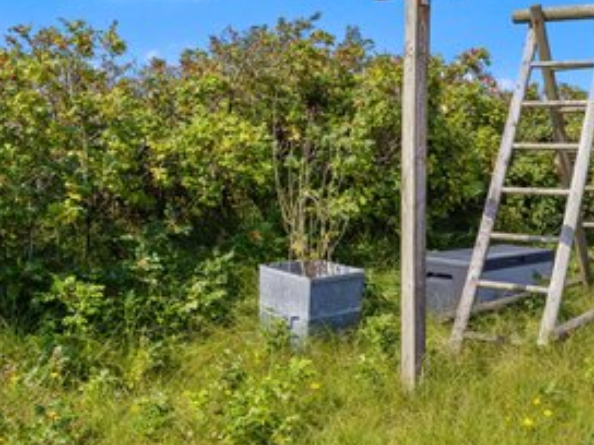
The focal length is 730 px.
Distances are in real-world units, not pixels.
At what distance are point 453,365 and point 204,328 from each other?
175 cm

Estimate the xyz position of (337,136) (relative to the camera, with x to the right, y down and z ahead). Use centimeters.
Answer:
(39, -77, 660)

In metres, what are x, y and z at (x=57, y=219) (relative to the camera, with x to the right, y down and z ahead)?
(-1.45, -0.03, 5.21)

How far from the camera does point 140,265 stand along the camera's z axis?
5.33m

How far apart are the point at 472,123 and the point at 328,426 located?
5279 mm

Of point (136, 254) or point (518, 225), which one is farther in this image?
point (518, 225)

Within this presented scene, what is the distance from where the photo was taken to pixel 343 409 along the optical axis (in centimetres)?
387

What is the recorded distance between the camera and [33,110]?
212 inches

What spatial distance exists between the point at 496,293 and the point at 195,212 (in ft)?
8.39

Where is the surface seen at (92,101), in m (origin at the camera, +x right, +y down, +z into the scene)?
(-1.39, -0.88, 5.79)

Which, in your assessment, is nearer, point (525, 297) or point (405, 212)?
point (405, 212)

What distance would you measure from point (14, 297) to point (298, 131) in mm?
2715

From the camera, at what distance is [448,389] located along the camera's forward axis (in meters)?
3.92

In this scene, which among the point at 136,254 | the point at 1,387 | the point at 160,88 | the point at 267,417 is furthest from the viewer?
the point at 160,88

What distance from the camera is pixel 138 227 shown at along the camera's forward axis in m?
6.08

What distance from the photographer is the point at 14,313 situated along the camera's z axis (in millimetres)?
5073

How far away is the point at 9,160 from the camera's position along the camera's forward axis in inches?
199

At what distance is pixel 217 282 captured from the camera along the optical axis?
548 centimetres

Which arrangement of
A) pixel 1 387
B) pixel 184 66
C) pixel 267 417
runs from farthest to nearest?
1. pixel 184 66
2. pixel 1 387
3. pixel 267 417

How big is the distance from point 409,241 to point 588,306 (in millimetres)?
2321

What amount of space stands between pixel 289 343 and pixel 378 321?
0.57m

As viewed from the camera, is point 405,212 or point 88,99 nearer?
point 405,212

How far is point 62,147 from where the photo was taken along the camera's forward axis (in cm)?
558
